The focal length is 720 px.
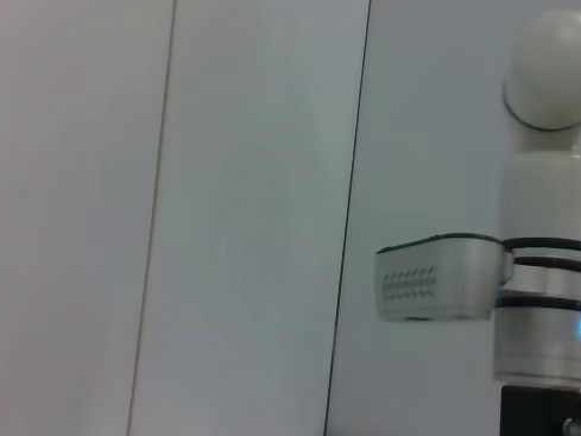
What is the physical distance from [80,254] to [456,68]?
0.577 metres

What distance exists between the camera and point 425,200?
937 mm

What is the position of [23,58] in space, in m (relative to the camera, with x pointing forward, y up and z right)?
(0.489, 0.105, -0.177)

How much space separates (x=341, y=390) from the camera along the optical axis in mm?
964

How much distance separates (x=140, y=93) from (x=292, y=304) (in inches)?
14.08

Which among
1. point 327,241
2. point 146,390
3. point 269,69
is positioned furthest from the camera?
point 327,241

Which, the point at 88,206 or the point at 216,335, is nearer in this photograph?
the point at 88,206

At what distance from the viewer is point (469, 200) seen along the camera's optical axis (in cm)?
91.0

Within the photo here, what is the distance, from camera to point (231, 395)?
74.9cm

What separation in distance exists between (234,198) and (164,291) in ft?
0.445

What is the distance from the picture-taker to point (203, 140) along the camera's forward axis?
26.59 inches

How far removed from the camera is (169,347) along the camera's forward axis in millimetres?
650

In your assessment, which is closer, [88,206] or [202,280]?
[88,206]

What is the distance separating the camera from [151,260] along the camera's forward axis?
2.035 feet

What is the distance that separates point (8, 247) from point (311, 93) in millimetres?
464

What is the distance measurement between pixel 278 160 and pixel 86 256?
12.02 inches

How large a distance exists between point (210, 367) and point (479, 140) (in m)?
0.446

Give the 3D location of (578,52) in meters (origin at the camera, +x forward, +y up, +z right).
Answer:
(0.487, 0.111, 0.192)

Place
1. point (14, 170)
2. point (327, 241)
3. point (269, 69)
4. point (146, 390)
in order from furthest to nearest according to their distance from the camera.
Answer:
point (327, 241) → point (269, 69) → point (146, 390) → point (14, 170)

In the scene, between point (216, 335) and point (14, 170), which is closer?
point (14, 170)

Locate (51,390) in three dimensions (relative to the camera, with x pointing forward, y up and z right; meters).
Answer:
(0.531, -0.125, -0.173)

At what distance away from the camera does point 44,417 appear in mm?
527

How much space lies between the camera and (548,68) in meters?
0.497
